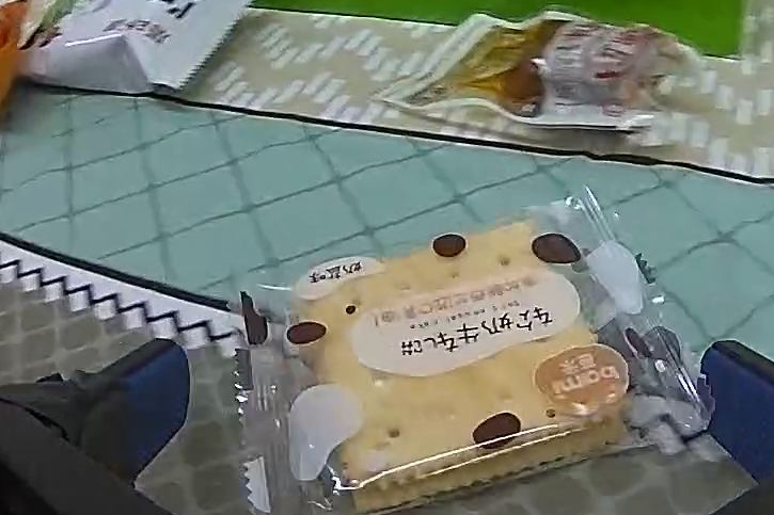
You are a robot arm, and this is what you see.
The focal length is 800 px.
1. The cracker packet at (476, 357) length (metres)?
I'd guess 0.086 m.
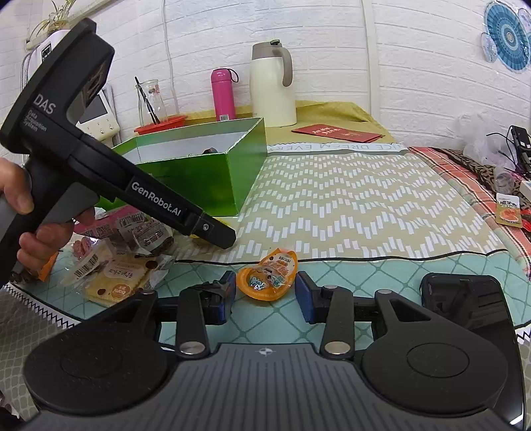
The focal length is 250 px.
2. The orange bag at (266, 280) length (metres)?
I'd guess 0.040 m.
